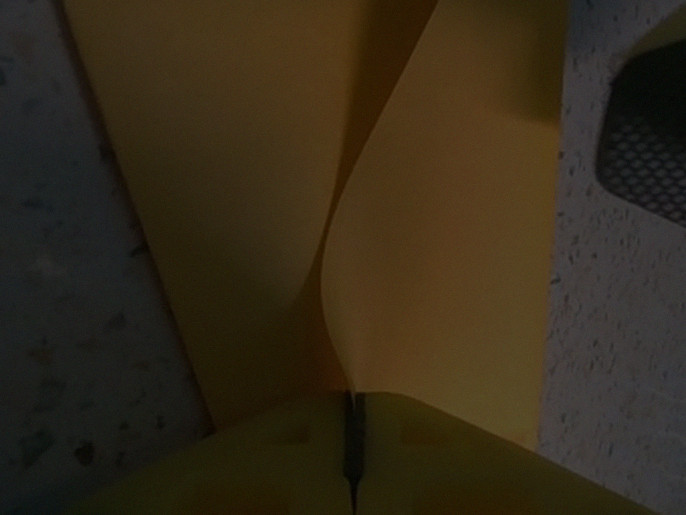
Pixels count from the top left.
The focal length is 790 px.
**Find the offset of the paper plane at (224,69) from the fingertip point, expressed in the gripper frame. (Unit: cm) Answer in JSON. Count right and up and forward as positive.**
{"right_cm": -1.3, "up_cm": 4.5, "forward_cm": 0.2}

